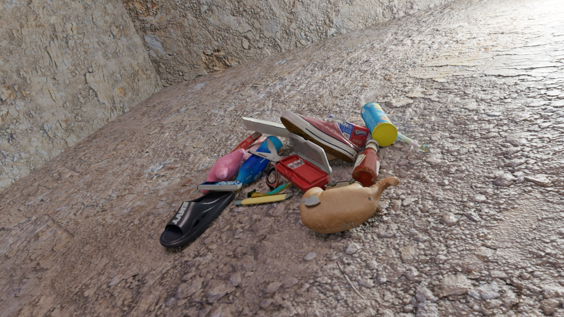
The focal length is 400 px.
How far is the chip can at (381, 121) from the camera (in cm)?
122.1
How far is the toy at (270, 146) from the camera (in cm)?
139.1
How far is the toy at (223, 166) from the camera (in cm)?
128.4
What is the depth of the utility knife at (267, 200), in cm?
110.4
